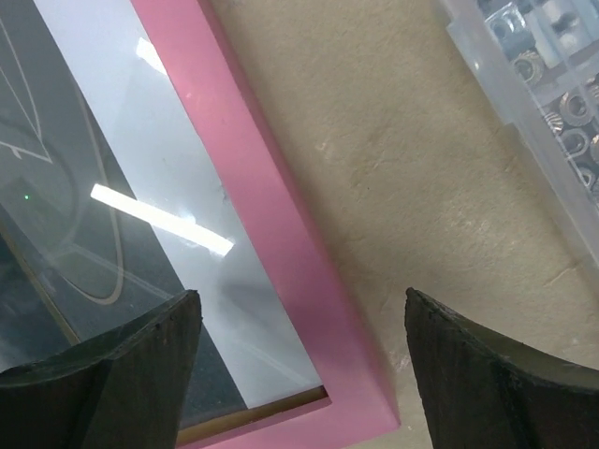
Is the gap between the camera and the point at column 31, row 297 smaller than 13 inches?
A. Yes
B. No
A.
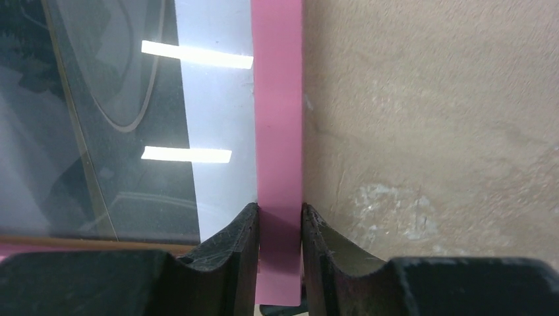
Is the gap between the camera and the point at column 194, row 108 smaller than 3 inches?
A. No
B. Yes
A.
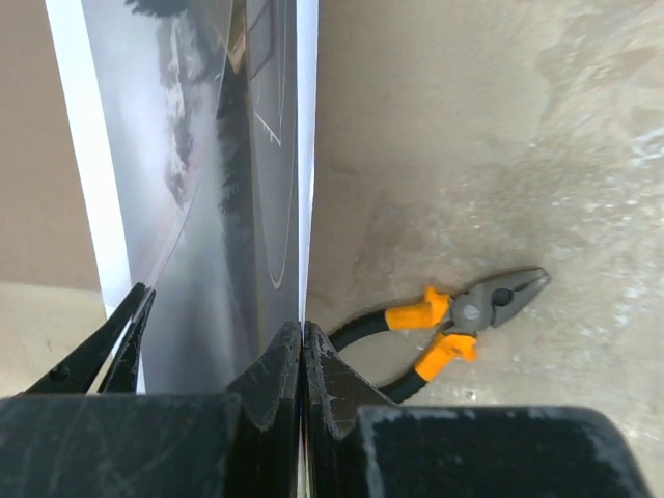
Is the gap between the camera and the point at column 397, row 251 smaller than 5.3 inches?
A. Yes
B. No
B.
